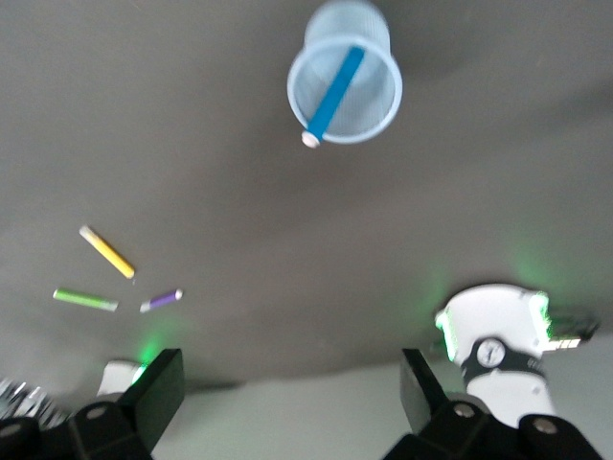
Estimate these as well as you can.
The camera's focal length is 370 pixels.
<question>What's the spatial distance between point x=597, y=124 and the blue marker at x=335, y=91?
[a] 58.6 cm
[b] 28.9 cm
[c] 14.3 cm</question>
<answer>[b]</answer>
<question>What's the spatial distance between point x=28, y=48 and point x=597, y=206?
[a] 341.3 cm
[b] 69.6 cm
[c] 200.8 cm
[d] 118.2 cm</question>
<answer>[b]</answer>
<question>What's the spatial distance between point x=184, y=405 and point x=171, y=333?
[a] 26.4 cm
[b] 78.9 cm
[c] 136.5 cm
[d] 45.6 cm</question>
<answer>[d]</answer>
<question>What's the spatial distance between point x=243, y=290 and point x=512, y=84?
[a] 30.8 cm
[b] 55.1 cm
[c] 17.2 cm</question>
<answer>[b]</answer>
<question>Next: point x=171, y=333 or the blue marker at x=335, y=91, which is closer to the camera?
[a] the blue marker at x=335, y=91
[b] point x=171, y=333</question>
<answer>[a]</answer>
<question>What is the depth value of point x=597, y=206?
[a] 25.0 cm
[b] 7.1 cm
[c] 13.3 cm
[d] 46.9 cm</question>
<answer>[d]</answer>
<question>For my depth test, please say which of point x=243, y=290 and point x=512, y=84 is the farther object.
[a] point x=512, y=84
[b] point x=243, y=290</question>
<answer>[b]</answer>
<question>the camera and point x=28, y=48 less than 20 cm apart?
[a] Yes
[b] No</question>
<answer>[b]</answer>
